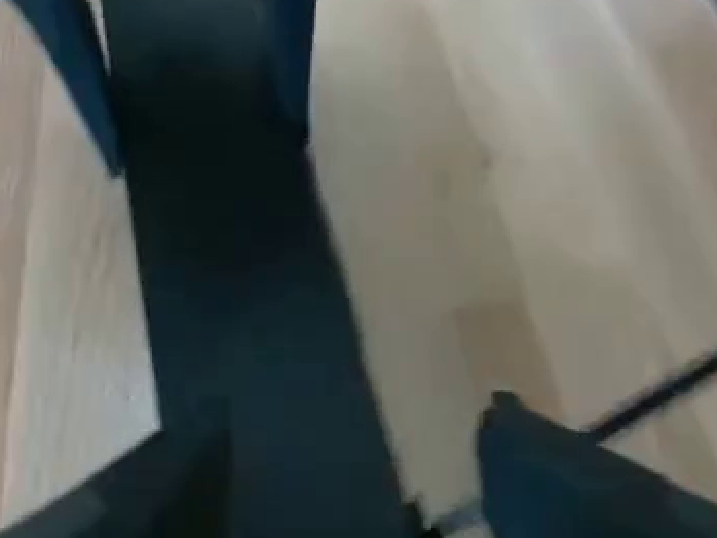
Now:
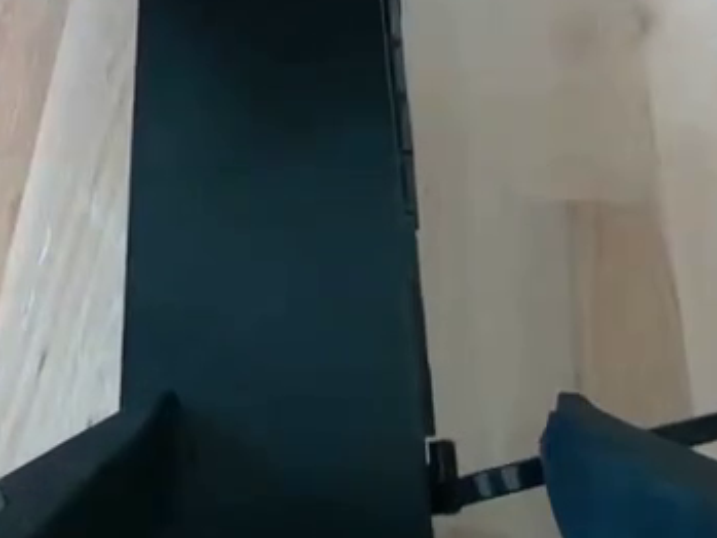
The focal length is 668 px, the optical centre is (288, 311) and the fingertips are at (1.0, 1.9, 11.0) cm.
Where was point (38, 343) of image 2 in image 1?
[46, 485]
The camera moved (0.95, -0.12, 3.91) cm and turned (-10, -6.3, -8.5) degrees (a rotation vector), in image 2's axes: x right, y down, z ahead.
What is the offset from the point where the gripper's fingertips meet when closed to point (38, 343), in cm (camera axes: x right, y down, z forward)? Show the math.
Match in image 1: (46, 485)
Lens distortion: small
With the camera's turn undone = (46, 485) rotated by (10, 6.3, 8.5) degrees = (118, 331)
Shift in x = 118 - 38 = 80 px
Pixels from centre = 118 - 288 = -170 px
Depth = (focal length * move right - pixels from centre * move ahead) / shift = (668 * 0.95 - (-170) * 3.91) / 80 = (634.6 - (-664.7)) / 80 = 1299.3 / 80 = 16.2 cm
Right of the camera = (x - centre x) * depth / focal length = (38 - 288) * 16.2 / 668 = -6.1 cm
Down from the camera = (y - centre y) * depth / focal length = (343 - 311) * 16.2 / 668 = 0.8 cm
From the fingertips = (right, down, depth) - fingertips = (-6.1, 0.8, 16.2) - (1.0, 1.9, 11.0) = (-7.1, -1.1, 5.2) cm
Between the fingers? no
